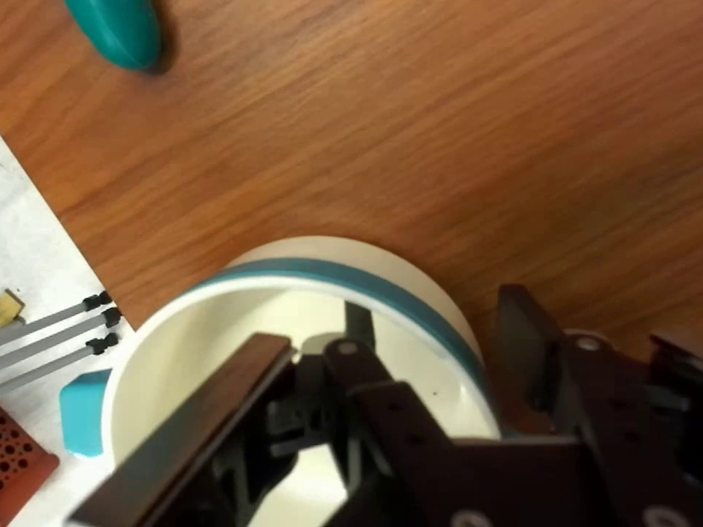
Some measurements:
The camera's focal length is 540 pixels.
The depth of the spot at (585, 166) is 0.189 m.
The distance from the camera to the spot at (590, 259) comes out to 0.199 m.
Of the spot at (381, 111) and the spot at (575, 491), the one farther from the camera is the spot at (381, 111).
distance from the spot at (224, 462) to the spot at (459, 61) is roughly 0.152 m
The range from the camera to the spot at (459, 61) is 0.185 m.
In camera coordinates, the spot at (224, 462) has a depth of 0.091 m.
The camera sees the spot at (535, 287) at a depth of 0.206 m.
